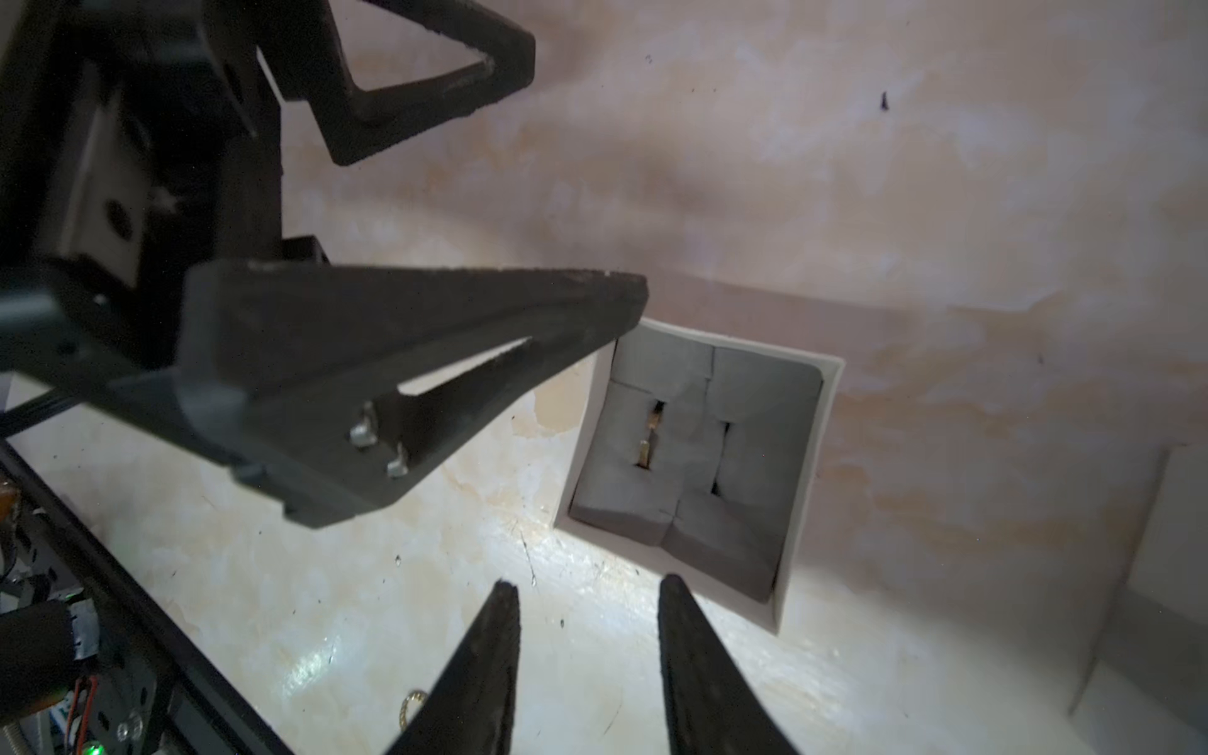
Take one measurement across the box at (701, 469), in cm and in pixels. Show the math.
Real span: about 7.7 cm
Opposite edges: (578, 439), (808, 495)
Span in pixels = sqrt((808 - 578)^2 + (495 - 439)^2) = 237 px
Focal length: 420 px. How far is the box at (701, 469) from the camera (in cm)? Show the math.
Depth = focal length * real span / span in pixels = 420 * 7.7 / 237 = 13.6 cm
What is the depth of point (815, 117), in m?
0.150
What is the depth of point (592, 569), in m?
0.170
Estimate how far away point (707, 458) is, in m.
0.140
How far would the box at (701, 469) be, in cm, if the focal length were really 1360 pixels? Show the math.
Depth = focal length * real span / span in pixels = 1360 * 7.7 / 237 = 44.2 cm
